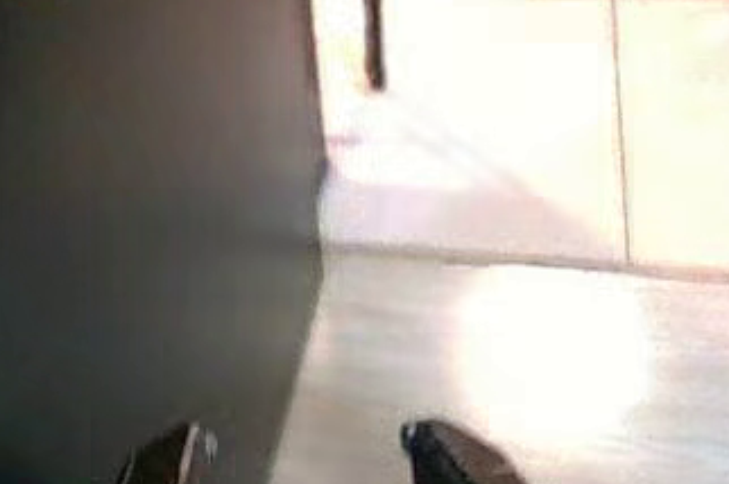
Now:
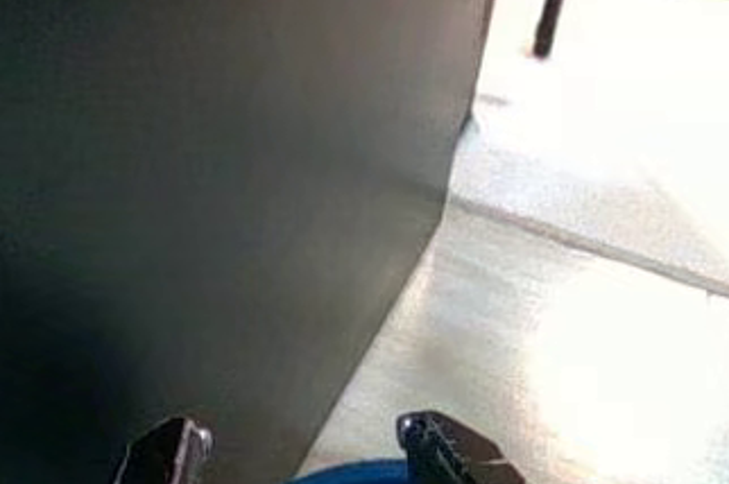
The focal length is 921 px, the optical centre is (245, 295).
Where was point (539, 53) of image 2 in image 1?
[376, 86]
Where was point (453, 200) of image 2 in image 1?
[330, 246]
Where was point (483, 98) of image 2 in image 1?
[334, 142]
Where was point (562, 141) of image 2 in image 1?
[418, 164]
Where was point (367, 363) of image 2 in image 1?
[287, 429]
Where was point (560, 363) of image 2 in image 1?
[472, 379]
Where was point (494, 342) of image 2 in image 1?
[404, 376]
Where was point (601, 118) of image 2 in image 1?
[448, 134]
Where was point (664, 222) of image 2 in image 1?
[532, 218]
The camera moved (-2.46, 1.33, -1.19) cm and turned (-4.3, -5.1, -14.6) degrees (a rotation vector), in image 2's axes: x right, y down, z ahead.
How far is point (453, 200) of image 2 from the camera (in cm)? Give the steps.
Same point in image 1: (330, 246)
Lens distortion: small
Corrected for the turn = (330, 246) rotated by (4.3, 5.1, 14.6) degrees = (432, 210)
Shift in x = 432 - 453 = -21 px
Pixels from centre = 432 - 245 = 187 px
Depth = (focal length × move right - pixels from centre × move ahead) / shift = (921 × (-2.46) - 187 × (-1.19)) / (-21) = (-2265.66 - (-222.53)) / (-21) = -2043.13 / (-21) = 97.3 cm
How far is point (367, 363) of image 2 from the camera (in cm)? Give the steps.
Same point in image 1: (287, 429)
Lens distortion: small
Corrected for the turn = (287, 429) rotated by (4.3, 5.1, 14.6) degrees = (342, 377)
Shift in x = 342 - 367 = -25 px
Pixels from centre = 342 - 245 = 97 px
Depth = (focal length × move right - pixels from centre × move ahead) / shift = (921 × (-2.46) - 97 × (-1.19)) / (-25) = (-2265.66 - (-115.43)) / (-25) = -2150.23 / (-25) = 86.0 cm
